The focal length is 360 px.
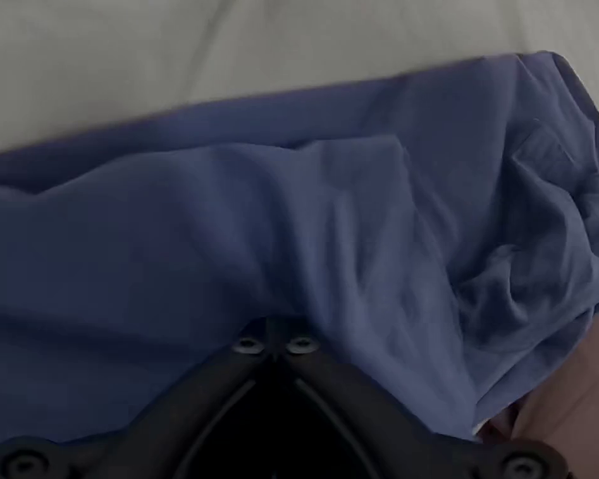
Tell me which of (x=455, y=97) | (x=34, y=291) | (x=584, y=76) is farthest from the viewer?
(x=584, y=76)

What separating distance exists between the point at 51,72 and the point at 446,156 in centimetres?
18.1

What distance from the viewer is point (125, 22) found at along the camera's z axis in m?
0.12

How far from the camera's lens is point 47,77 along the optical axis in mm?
104

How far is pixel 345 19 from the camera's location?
16.6cm

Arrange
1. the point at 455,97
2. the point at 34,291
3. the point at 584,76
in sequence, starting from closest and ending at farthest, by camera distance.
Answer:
the point at 34,291 < the point at 455,97 < the point at 584,76

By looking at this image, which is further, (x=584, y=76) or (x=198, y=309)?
(x=584, y=76)

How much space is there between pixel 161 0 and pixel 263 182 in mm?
98

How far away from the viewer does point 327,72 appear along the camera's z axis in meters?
0.15

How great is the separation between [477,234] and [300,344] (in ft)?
0.41

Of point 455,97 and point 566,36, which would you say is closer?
point 455,97

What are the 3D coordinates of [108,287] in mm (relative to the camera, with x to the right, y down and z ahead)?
(-59, 17, 102)

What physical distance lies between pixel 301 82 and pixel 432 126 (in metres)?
0.07

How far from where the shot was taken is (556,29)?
0.29m

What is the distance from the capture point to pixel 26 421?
9.4 cm

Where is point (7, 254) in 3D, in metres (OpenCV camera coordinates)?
(-0.093, 0.010, 0.092)

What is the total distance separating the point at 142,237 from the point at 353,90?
0.378 ft

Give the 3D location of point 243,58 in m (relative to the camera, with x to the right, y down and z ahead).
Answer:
(-0.024, -0.076, 0.138)

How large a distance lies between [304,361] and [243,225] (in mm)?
48

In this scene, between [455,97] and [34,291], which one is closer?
[34,291]

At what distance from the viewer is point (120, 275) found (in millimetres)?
103

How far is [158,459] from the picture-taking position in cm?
5.5

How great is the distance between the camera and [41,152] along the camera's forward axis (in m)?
0.10
